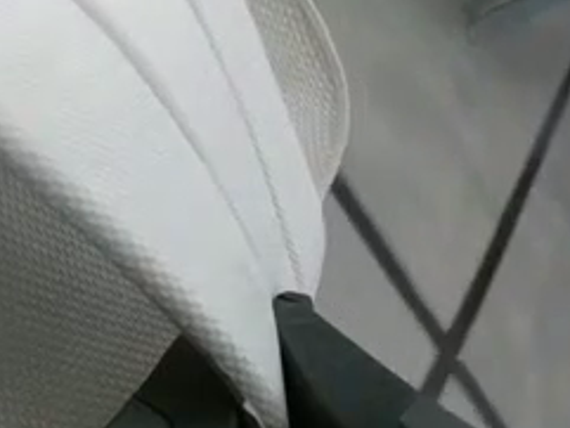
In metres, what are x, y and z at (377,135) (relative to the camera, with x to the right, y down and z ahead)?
(0.259, -0.227, 2.285)

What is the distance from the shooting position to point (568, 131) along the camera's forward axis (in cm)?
334.1

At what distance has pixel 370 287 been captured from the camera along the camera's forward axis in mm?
2038

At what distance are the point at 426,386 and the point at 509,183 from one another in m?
0.996

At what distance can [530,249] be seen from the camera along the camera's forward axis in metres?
2.767

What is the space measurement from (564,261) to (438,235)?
0.808 m

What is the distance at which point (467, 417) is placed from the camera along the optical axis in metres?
2.185

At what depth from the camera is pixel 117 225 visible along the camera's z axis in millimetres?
79

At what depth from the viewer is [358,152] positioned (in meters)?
2.188

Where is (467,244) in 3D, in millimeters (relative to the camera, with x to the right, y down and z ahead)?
(552, 94, 2473)

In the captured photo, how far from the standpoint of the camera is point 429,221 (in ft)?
7.713

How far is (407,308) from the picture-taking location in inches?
84.10

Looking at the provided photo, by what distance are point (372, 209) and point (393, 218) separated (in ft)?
0.307

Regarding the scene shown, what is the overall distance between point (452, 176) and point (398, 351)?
2.384 ft

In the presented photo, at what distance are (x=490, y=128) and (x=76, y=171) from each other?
2.878 m

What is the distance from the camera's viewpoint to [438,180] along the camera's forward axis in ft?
8.066

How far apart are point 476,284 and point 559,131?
3.734 feet

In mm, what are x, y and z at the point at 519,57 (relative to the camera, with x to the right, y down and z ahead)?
(923, -627, 3214)
